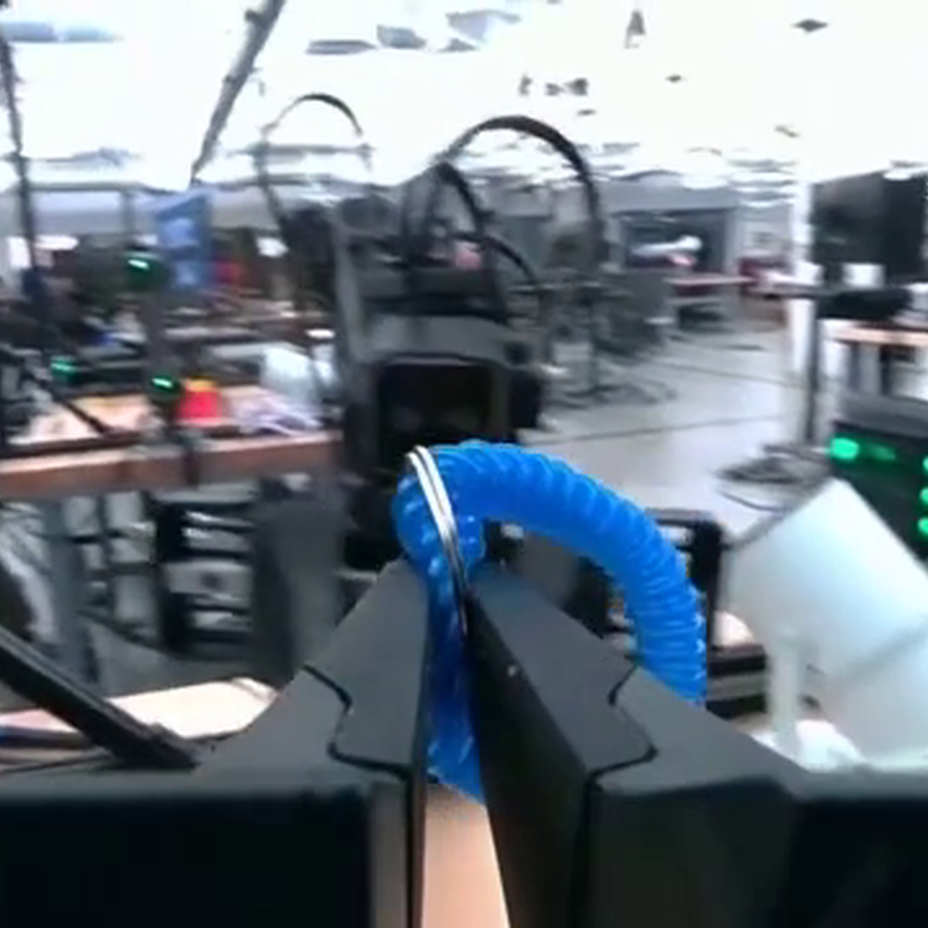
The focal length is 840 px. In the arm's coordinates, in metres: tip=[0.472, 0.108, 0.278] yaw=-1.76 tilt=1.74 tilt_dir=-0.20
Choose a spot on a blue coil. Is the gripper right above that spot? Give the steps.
Blue coil: at (516, 488)
Spot straight below the gripper: (454, 602)
Gap right in the picture ≈ 0.010 m
Gap up in the picture ≈ 0.002 m
Picture right, in the arm's axes = (cos(yaw), sin(yaw)) = (cos(-1.76), sin(-1.76)) = (-0.188, -0.982)
Picture up, in the arm's axes = (-sin(yaw), cos(yaw)) = (0.982, -0.188)
Move = gap right × picture right + gap up × picture up = 0.010 × (-0.188, -0.982) + 0.002 × (0.982, -0.188) = (0.000, -0.010) m
Goal = tip + move = (0.472, 0.108) + (0.000, -0.010) = (0.472, 0.098) m
Length of the move = √(0.000² + (-0.010)²) = 0.010 m
Lined up (within 0.02 m)? 0.010 < 0.02, so yes
